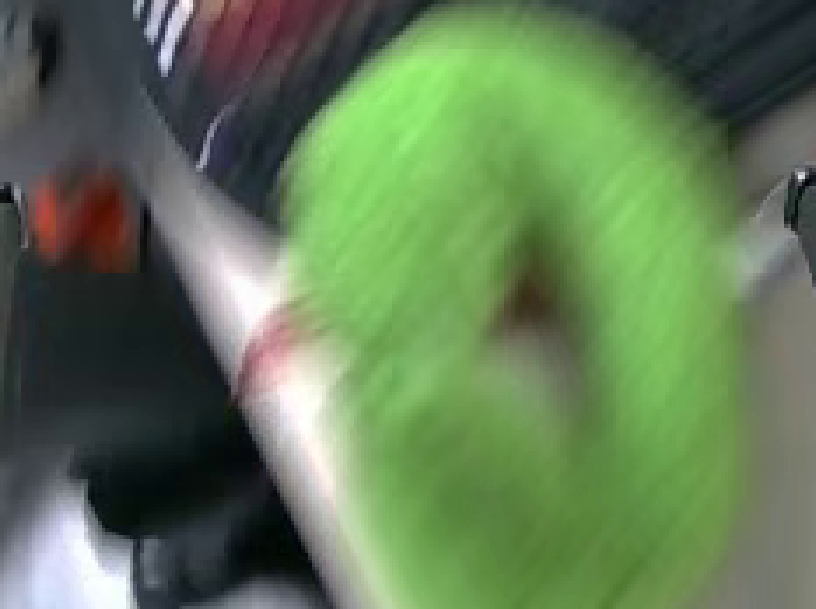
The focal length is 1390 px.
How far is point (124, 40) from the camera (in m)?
0.203
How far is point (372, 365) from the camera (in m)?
0.160
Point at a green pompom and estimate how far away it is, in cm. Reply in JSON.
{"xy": [509, 148], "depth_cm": 16.6}
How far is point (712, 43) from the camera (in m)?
0.178
